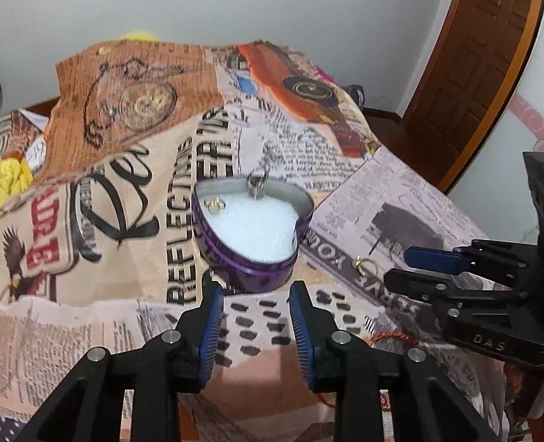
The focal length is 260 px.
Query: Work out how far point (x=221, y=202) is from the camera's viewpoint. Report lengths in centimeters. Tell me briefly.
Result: Looking through the camera, point (x=221, y=202) is about 21.1 centimeters away.
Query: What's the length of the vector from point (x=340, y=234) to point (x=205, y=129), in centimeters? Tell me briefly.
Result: The distance of point (x=340, y=234) from point (x=205, y=129) is about 21.4 centimeters.
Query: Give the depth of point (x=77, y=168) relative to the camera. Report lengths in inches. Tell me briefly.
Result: The camera sees point (x=77, y=168) at a depth of 14.7 inches.
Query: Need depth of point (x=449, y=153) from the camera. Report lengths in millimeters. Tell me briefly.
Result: Point (x=449, y=153) is at a depth of 1574 millimeters.
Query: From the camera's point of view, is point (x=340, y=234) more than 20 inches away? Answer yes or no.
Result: No.
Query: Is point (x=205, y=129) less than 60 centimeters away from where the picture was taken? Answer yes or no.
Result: Yes.
